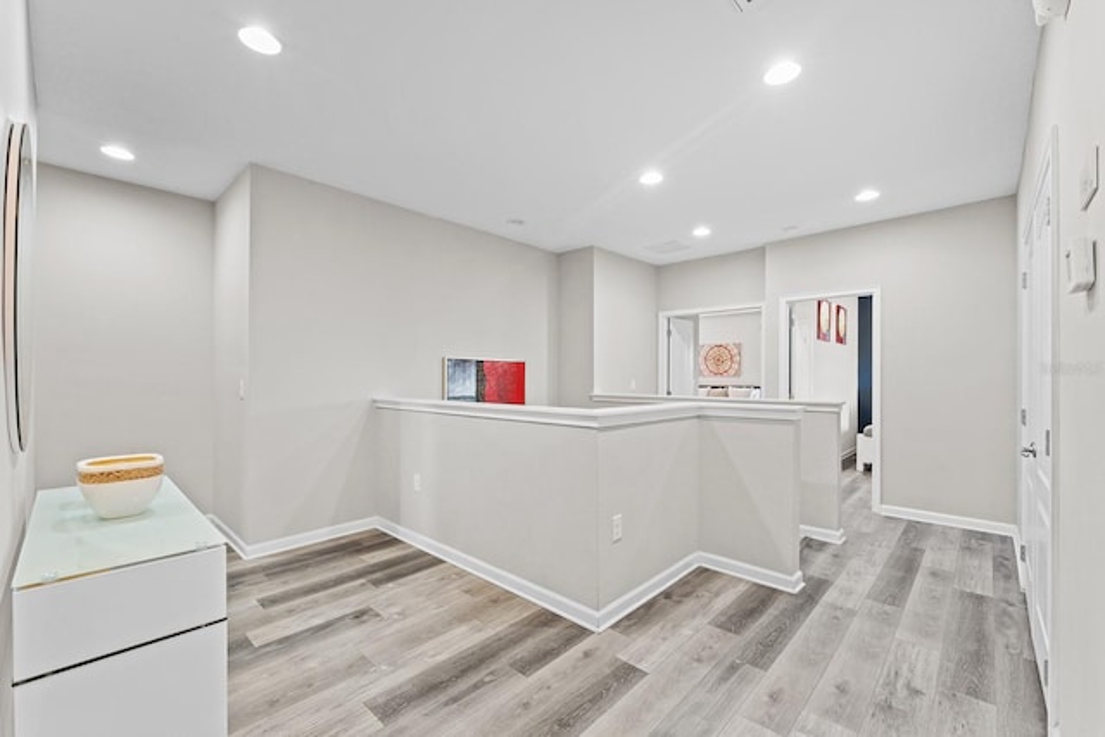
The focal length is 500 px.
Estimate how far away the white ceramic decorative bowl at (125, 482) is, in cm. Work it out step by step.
Edges: (76, 478), (163, 478)
Real size ≈ 28.0 cm
Size in the image = 163 - 76 = 87 px
Distance from the camera = focal length * real size / size in the image = 500 * 28.0 / 87 = 160.9 cm
